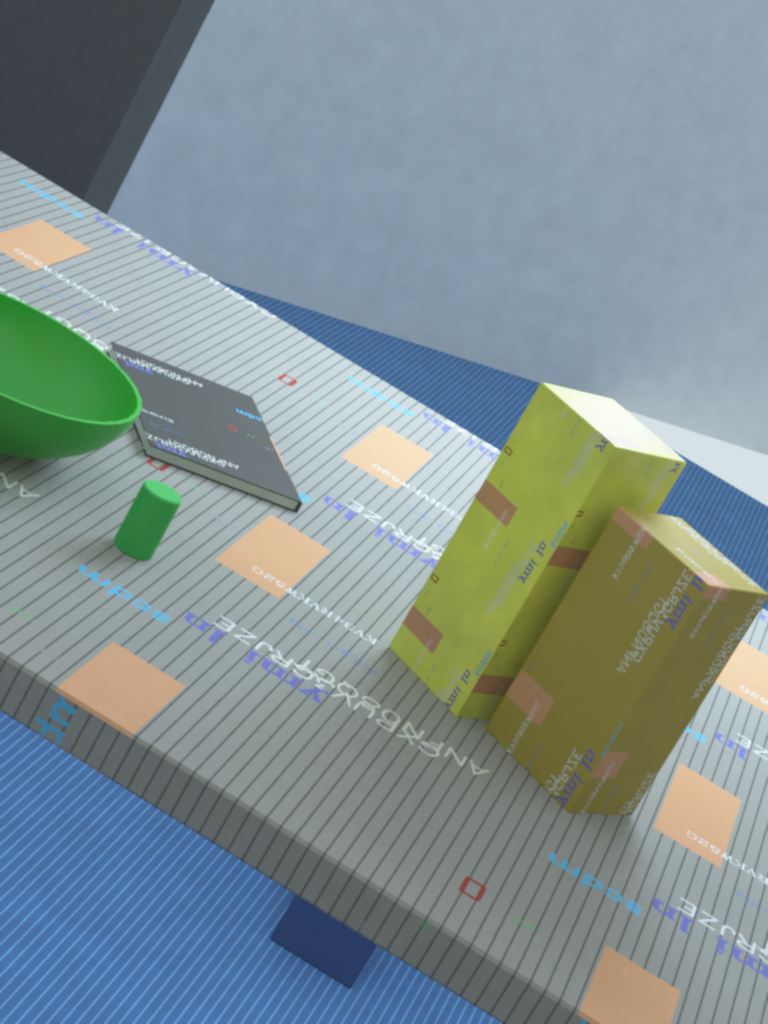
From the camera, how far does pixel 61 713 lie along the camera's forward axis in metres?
1.403

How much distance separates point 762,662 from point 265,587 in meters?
0.536

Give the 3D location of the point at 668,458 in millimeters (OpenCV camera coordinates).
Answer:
(176, -33, 1617)

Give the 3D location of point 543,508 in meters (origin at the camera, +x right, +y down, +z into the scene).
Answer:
(0.098, -0.002, 1.612)

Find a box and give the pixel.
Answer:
(528,543)

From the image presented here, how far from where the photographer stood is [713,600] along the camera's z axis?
1.555m

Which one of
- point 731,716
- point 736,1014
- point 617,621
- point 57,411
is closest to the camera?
point 736,1014

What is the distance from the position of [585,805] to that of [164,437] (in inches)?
16.09

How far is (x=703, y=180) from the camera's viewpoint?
20.053ft

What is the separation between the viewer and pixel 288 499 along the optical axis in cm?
182.0

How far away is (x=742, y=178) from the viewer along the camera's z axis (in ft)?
20.226

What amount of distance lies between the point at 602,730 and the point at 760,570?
4216 mm

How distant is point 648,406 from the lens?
6.426 metres

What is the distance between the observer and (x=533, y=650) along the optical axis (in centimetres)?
162.8

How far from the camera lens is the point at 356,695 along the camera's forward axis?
62.74 inches

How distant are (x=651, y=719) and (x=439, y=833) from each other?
0.594ft

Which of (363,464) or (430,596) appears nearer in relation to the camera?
(430,596)

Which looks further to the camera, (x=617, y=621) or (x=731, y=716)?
(x=731, y=716)
